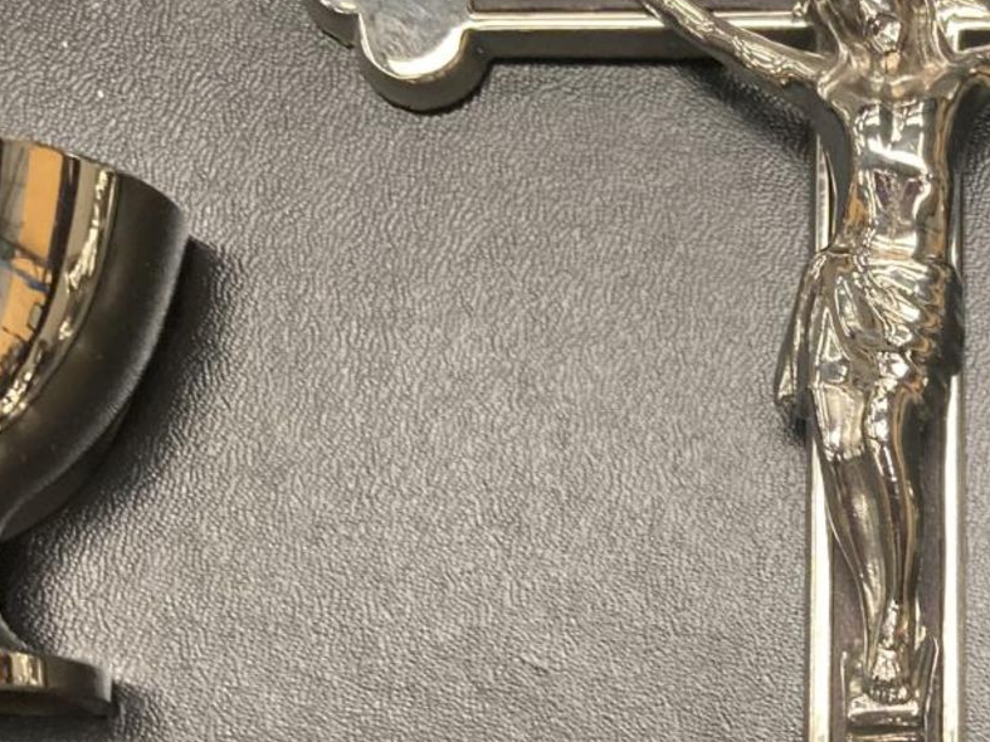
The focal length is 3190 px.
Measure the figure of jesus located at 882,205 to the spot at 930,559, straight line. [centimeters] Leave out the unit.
3.8
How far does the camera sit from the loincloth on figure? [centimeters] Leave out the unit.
33.1
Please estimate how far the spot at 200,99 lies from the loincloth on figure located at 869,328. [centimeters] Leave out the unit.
8.6
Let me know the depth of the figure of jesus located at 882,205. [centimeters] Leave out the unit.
33.8
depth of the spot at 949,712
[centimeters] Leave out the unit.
33.8
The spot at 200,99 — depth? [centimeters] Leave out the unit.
36.1
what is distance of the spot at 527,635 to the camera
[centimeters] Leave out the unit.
34.9
